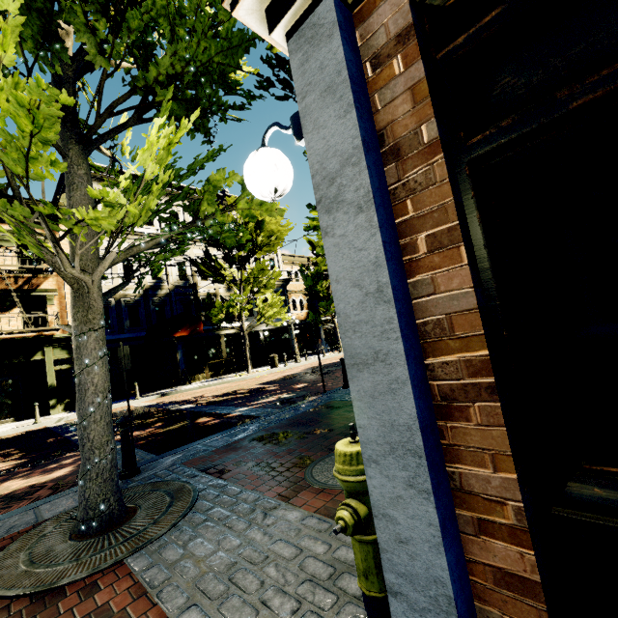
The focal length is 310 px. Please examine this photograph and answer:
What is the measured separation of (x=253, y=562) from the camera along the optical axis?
2.31 meters

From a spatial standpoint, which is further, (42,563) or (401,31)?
(42,563)

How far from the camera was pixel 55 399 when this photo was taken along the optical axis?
15281 mm

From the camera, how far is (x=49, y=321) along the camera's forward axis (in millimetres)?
15852

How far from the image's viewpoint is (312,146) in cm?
150

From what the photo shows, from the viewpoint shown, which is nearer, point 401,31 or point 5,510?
point 401,31

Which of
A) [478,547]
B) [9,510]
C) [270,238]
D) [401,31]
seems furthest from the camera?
[270,238]

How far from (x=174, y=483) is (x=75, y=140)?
14.4 feet

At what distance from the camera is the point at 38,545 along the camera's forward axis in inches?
122

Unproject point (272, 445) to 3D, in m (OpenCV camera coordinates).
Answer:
(-0.59, 2.21, 5.00)

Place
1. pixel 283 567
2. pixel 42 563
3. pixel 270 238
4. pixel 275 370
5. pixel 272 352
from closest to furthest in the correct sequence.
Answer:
1. pixel 283 567
2. pixel 42 563
3. pixel 270 238
4. pixel 275 370
5. pixel 272 352

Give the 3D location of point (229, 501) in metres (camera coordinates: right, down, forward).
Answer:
(-0.86, 2.07, 3.32)

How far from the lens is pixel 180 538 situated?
2.79 m

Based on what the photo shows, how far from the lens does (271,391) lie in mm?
11695

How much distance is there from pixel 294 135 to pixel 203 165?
9.38ft

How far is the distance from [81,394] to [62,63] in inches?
143

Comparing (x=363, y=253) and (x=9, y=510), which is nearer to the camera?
(x=363, y=253)

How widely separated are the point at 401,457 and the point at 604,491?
0.69 metres

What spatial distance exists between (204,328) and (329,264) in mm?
21800

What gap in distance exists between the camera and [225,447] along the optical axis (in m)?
5.35

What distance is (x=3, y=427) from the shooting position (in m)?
13.8

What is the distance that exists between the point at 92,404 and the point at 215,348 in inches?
783

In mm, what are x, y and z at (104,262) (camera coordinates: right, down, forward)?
(-1931, -443, 2922)
